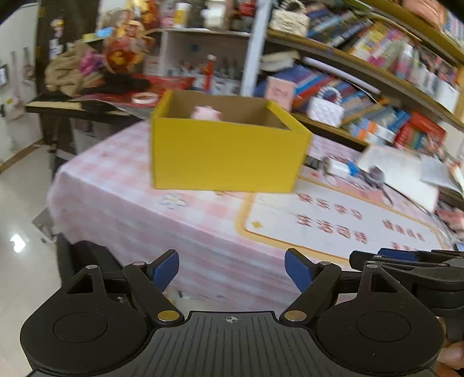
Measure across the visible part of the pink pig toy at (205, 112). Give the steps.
Physical span ~ 5.5 cm
Edge pixels: (192, 112), (221, 114)
Apparent span = sqrt((221 - 192)**2 + (114 - 112)**2) = 29 px
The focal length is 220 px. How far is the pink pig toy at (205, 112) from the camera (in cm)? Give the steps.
Distance = focal length * physical span / apparent span = 220 * 5.5 / 29 = 41.7 cm
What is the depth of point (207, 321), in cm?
5.8
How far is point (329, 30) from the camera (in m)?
0.533
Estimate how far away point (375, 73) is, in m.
0.573
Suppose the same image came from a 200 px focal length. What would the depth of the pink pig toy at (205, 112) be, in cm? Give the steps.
Distance = focal length * physical span / apparent span = 200 * 5.5 / 29 = 37.9 cm
